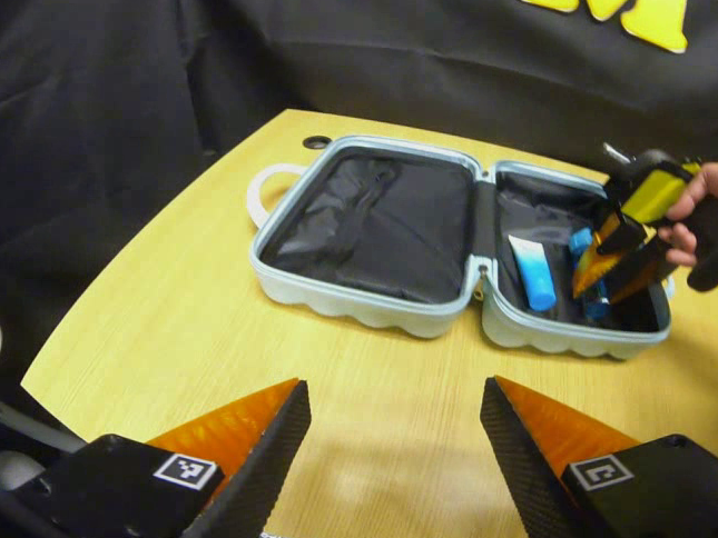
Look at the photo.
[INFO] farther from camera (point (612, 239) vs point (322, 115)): point (322, 115)
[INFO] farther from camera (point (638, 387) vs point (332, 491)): point (638, 387)
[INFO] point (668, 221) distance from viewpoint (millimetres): 229
